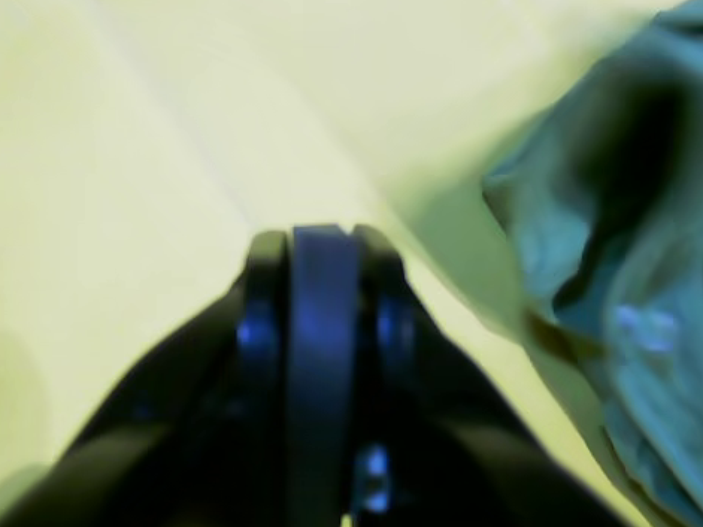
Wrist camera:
**Tell me: point (5, 233) or point (58, 517), which is nearer the camera? Return JSON.**
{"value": "point (58, 517)"}

**From where this photo was taken, how far away is point (352, 332)? [centimetres] Return JSON.**
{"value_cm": 9.8}

**the camera and point (255, 87) less than 36 centimetres apart? Return JSON.**
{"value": true}

